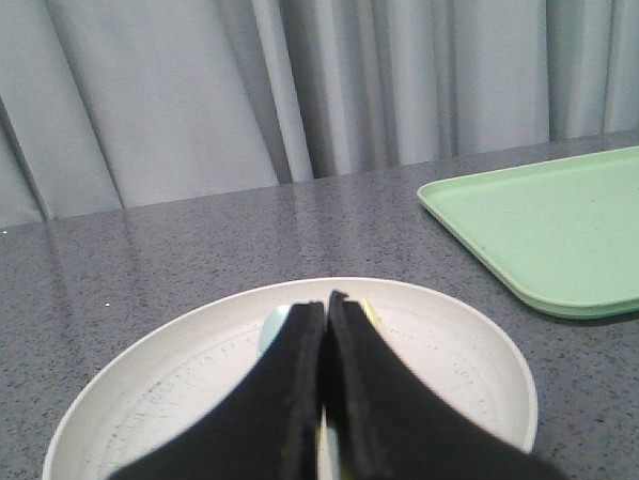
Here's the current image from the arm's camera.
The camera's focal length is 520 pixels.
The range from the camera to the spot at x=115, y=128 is 61.0cm.
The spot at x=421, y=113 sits 63.7cm from the camera.
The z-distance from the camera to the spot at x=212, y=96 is 60.3cm.
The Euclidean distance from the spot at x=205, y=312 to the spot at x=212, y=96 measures 36.3cm.
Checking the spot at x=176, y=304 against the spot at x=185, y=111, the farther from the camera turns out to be the spot at x=185, y=111.
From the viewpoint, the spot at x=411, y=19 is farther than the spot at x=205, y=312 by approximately 28.0cm.
